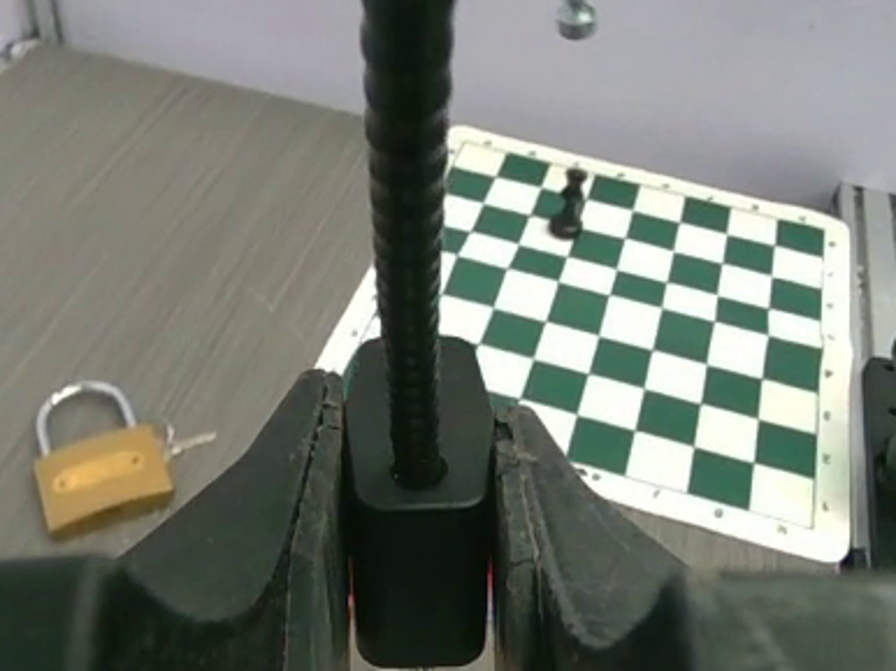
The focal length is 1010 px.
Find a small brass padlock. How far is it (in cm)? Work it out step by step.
Position in the image: (103, 479)
Opposite edges: (36, 468), (160, 437)
Span in pixels = sqrt((160 - 36)^2 + (468 - 437)^2) = 128 px
Actual span ≈ 6.8 cm
Distance from the camera = focal length * actual span / span in pixels = 1010 * 6.8 / 128 = 53.7 cm
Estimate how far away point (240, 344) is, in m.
0.652
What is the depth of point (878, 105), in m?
0.788
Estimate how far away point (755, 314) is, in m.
0.717
